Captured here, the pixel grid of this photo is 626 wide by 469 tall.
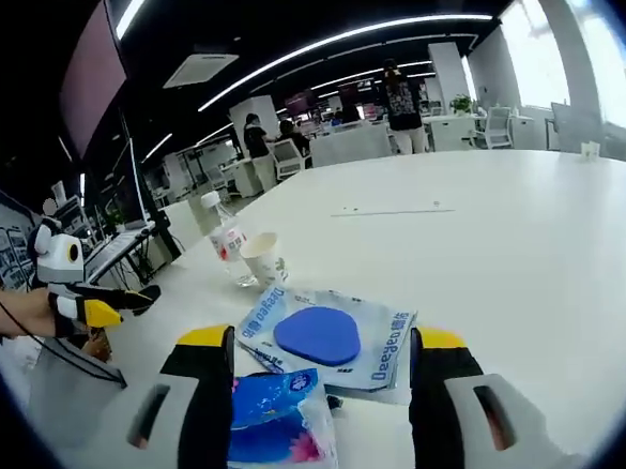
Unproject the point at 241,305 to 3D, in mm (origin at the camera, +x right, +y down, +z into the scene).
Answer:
(-120, 119, 351)

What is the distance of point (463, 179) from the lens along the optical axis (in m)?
0.528

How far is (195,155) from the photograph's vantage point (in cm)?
452.5

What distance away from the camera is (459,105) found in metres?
2.402

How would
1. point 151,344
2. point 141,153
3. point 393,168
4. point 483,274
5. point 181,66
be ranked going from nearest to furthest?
point 483,274 → point 151,344 → point 393,168 → point 181,66 → point 141,153

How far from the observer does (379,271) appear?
330mm

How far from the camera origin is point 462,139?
2311mm

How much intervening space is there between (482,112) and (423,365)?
355.2 cm

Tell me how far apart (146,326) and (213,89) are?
4.864 m

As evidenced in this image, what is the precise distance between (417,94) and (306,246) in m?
2.622

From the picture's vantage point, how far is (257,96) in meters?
4.709

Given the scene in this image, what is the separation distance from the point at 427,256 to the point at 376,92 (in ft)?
10.756

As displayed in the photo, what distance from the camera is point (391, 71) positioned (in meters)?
1.992

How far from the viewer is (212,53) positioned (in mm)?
2027

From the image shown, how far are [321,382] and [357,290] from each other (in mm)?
164

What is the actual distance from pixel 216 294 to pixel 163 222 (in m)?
0.437

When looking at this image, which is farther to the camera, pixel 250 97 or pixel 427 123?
pixel 250 97

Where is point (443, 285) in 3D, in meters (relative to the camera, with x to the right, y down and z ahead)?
(0.174, 0.069, 0.260)

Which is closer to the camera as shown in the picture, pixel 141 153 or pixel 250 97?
pixel 141 153

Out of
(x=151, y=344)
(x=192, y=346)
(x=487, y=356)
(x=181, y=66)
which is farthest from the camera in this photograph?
(x=181, y=66)

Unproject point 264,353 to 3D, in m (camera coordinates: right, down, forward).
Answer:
(-0.058, 0.142, 0.238)

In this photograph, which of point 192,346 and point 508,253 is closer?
point 192,346

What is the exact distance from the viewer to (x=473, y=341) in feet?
0.570
